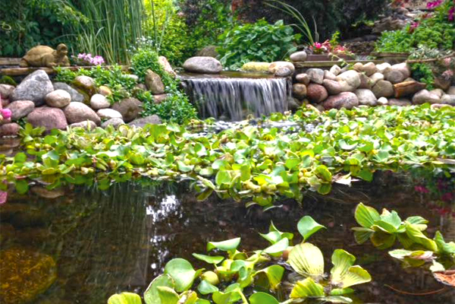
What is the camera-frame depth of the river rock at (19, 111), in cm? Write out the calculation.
Edges: (11, 116), (35, 105)
True span parallel to the image plane ≈ 27.7 cm
Span in pixels = √((35 - 11)² + (116 - 105)²) = 26 px
Focal length ≈ 520 px
Distance = focal length × true span / span in pixels = 520 × 27.7 / 26 = 554.0 cm
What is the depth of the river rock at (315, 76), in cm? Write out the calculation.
Edges: (305, 73), (324, 73)
True span parallel to the image plane ≈ 28.5 cm
Span in pixels = 324 - 305 = 19 px
Distance = focal length × true span / span in pixels = 520 × 28.5 / 19 = 780.0 cm
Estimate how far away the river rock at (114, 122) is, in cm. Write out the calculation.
Edges: (102, 123), (124, 123)
True span parallel to the image plane ≈ 25.0 cm
Span in pixels = 124 - 102 = 22 px
Distance = focal length × true span / span in pixels = 520 × 25.0 / 22 = 590.9 cm
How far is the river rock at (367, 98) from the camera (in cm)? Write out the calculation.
Edges: (357, 97), (376, 97)
True span parallel to the image plane ≈ 29.7 cm
Span in pixels = 376 - 357 = 19 px
Distance = focal length × true span / span in pixels = 520 × 29.7 / 19 = 812.8 cm
